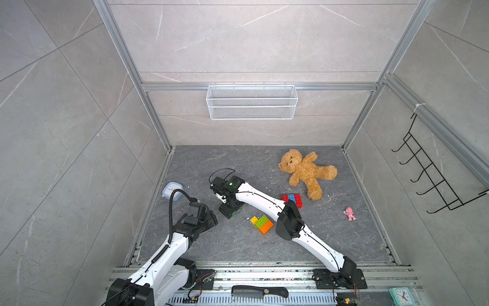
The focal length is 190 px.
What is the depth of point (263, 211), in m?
0.664
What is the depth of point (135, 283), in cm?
42.3
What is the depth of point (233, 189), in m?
0.690
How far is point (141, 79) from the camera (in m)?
0.915
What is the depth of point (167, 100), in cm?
101.3
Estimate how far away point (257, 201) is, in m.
0.662
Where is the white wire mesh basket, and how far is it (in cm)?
(277, 104), 90.0 cm
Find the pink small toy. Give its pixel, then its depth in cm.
(348, 211), 91.9 cm
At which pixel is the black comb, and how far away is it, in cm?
(238, 290), 72.7 cm
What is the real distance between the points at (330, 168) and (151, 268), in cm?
83.1
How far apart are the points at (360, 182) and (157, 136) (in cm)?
126.4
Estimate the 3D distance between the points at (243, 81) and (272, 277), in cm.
90.4
